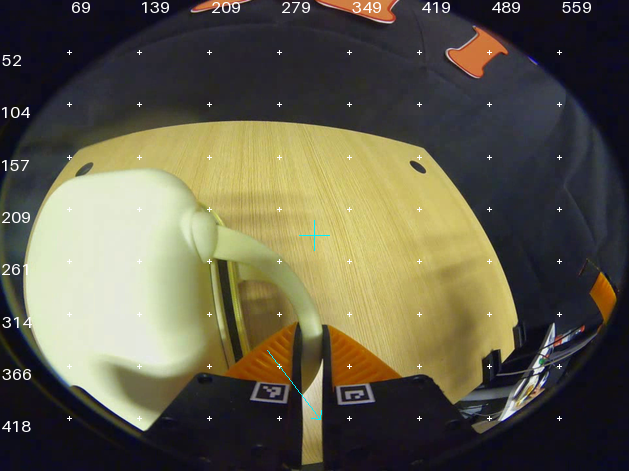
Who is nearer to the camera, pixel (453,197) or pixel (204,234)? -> pixel (204,234)
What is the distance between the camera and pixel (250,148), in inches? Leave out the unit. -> 15.7
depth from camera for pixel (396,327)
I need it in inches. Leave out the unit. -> 10.3
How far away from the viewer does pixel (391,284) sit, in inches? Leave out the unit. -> 11.8
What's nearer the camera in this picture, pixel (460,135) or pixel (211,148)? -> pixel (211,148)
